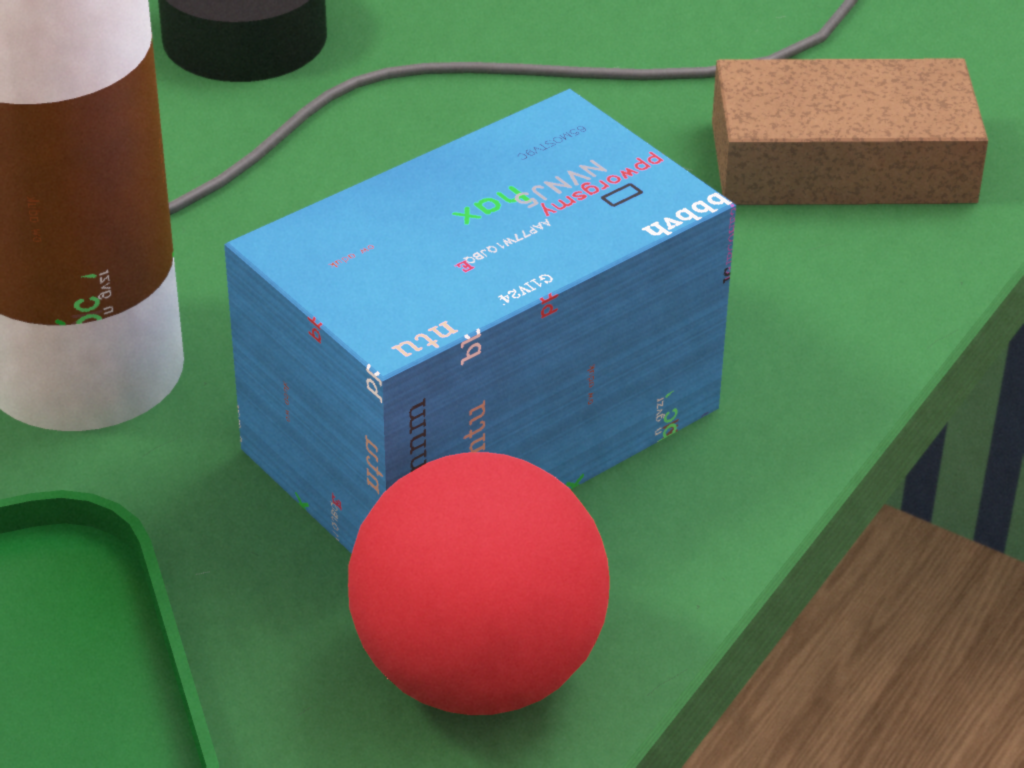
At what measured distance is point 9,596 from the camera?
2.209ft

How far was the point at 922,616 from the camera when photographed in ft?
5.179

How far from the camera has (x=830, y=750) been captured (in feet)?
4.901

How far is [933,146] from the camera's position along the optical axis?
31.52 inches

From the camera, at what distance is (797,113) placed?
809mm

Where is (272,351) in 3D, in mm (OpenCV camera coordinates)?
(-65, -9, 677)

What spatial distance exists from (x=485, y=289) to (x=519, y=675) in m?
0.107

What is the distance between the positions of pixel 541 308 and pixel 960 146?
0.206m

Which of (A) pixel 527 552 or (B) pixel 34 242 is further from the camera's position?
(B) pixel 34 242

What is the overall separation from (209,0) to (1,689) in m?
0.301

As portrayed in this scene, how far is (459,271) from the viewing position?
66.4 centimetres

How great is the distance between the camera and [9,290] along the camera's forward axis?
69.7cm

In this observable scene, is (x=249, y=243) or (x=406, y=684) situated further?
(x=249, y=243)

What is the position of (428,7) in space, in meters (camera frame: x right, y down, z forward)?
(-0.030, -0.136, 0.904)

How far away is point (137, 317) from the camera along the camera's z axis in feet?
2.338

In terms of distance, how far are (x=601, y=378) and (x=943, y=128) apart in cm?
17.9

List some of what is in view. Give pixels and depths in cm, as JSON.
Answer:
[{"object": "ball", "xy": [478, 584], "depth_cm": 60.3}]

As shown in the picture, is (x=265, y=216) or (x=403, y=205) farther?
(x=265, y=216)
